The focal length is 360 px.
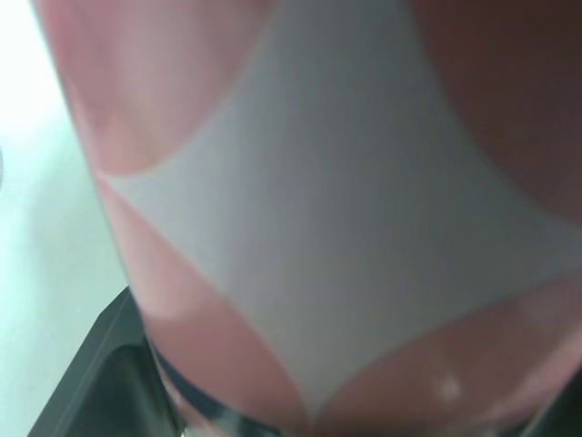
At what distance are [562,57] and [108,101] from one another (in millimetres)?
83

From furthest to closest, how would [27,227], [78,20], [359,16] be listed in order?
[27,227], [78,20], [359,16]

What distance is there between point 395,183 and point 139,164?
49 millimetres

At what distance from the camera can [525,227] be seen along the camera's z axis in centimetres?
6.0

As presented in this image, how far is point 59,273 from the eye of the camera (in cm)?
12.9

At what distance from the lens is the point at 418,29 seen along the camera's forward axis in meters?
0.051

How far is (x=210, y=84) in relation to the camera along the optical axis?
6.3cm

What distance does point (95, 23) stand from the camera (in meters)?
0.078

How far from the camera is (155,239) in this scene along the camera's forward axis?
0.065 metres

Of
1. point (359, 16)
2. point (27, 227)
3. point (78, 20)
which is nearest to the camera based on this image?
point (359, 16)

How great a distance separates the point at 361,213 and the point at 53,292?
123mm

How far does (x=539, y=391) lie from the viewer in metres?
0.057

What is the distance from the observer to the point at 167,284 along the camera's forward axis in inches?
2.51

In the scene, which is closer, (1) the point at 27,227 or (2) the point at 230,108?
(2) the point at 230,108

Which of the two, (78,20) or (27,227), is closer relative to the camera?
(78,20)

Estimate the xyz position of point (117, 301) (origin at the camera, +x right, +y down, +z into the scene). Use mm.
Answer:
(-36, 18, 75)

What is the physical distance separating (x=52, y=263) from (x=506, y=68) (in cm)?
14.7

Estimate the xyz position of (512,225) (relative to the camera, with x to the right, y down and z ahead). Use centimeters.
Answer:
(3.8, 0.1, 6.0)

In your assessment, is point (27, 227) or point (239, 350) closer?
point (239, 350)

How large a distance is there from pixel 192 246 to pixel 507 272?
5.4cm

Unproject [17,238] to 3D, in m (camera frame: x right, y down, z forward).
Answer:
(-0.102, 0.008, 0.132)

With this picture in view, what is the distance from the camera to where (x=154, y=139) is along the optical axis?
0.068m
